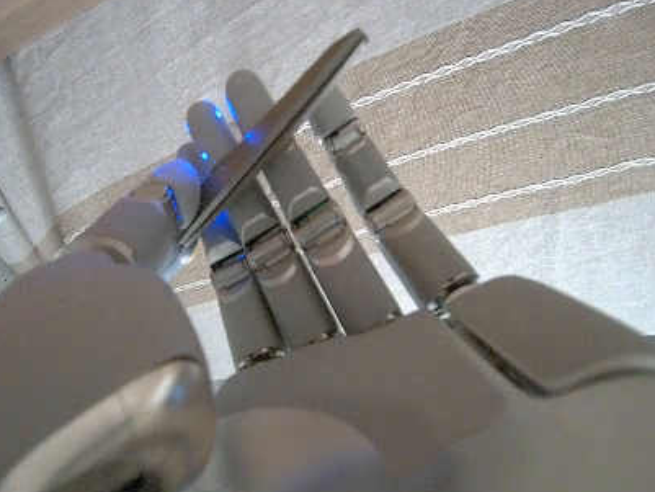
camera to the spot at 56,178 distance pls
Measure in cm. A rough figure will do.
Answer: 70
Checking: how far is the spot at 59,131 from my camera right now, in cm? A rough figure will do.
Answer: 65
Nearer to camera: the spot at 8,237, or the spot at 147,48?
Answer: spot at 147,48
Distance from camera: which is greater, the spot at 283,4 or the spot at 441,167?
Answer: spot at 441,167
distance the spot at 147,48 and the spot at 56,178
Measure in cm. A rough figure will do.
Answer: 35
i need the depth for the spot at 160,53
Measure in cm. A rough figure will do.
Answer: 58
